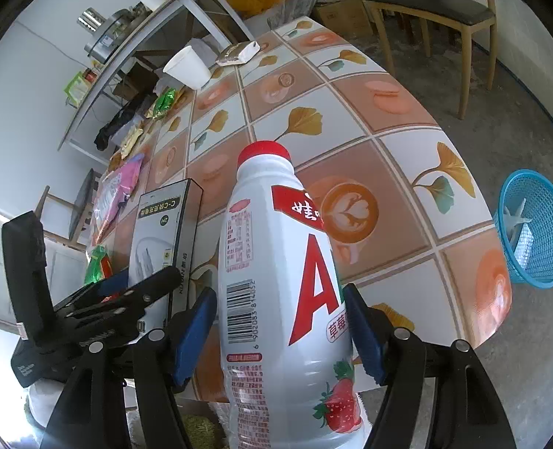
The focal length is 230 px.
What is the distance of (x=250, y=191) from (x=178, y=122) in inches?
13.09

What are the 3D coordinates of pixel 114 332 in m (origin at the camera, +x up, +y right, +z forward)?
(-0.062, -0.095, 0.095)

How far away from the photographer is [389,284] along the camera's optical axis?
0.11 m

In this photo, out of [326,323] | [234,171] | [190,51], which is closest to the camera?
[326,323]

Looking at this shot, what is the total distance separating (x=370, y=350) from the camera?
7.0cm

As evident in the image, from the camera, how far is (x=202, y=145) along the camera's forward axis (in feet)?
0.88

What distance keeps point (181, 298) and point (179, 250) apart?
1.66 inches

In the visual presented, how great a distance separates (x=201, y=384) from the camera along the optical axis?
144 millimetres

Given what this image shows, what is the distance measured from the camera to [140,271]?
18.4 cm

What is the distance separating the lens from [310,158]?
0.17 meters

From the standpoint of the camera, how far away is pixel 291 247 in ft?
0.31

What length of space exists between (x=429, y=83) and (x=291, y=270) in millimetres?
1052

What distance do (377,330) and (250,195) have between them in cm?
8.4

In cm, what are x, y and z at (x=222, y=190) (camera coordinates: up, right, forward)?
(3.3, -5.2, 21.3)

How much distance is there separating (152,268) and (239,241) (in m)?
0.13

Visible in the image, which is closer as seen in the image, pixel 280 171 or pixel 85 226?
pixel 280 171

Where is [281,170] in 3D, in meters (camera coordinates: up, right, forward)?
(0.032, 0.003, 0.129)

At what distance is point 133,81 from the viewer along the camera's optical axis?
4.211 ft

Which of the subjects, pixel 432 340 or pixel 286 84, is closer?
pixel 432 340

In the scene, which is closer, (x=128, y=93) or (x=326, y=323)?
(x=326, y=323)

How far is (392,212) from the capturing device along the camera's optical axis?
0.13 m

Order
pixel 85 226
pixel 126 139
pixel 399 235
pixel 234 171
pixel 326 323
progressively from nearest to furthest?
pixel 326 323 → pixel 399 235 → pixel 234 171 → pixel 126 139 → pixel 85 226

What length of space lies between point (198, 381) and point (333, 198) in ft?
0.59
